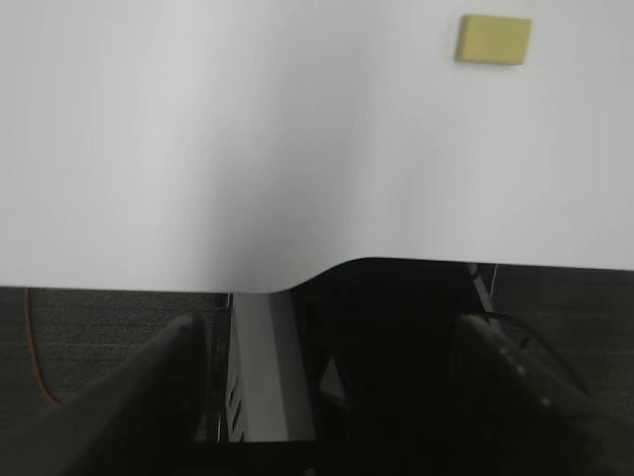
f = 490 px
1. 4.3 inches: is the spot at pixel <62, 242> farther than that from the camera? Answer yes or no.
Yes.
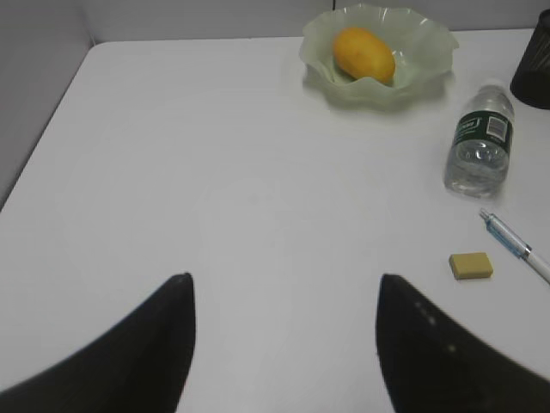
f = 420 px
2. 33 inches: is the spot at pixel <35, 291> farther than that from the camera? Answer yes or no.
No.
